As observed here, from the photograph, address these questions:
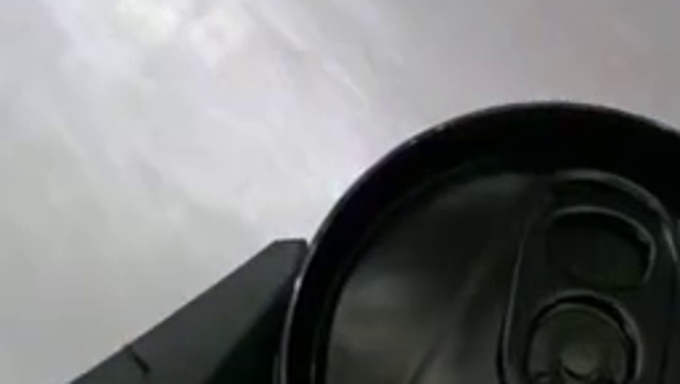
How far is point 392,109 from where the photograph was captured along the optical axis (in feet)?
0.844

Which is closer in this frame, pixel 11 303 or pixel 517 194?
pixel 517 194

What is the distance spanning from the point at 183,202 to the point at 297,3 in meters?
0.071

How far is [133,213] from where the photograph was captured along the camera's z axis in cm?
25.9

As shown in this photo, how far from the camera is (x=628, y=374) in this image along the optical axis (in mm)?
77

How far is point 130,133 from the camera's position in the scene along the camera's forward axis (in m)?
0.266

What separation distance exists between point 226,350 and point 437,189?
0.025m

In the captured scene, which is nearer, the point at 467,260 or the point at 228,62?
the point at 467,260

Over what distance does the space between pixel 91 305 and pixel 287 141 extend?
0.232 ft

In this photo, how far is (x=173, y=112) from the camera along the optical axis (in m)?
0.266

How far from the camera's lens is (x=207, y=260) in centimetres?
25.2

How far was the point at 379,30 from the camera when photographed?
26.6 cm

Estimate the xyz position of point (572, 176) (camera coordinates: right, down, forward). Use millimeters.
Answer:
(23, -2, 83)

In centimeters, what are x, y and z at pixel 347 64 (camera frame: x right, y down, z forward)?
(0.3, -3.9, 26.4)

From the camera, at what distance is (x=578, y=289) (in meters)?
0.080

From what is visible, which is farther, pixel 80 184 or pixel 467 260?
pixel 80 184

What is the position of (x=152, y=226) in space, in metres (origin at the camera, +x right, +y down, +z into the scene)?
(-0.052, 0.009, 0.257)

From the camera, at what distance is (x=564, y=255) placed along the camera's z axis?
0.082 meters

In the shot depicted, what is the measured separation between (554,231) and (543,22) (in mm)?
191

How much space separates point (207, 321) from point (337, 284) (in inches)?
0.49

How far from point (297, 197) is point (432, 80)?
0.053 m
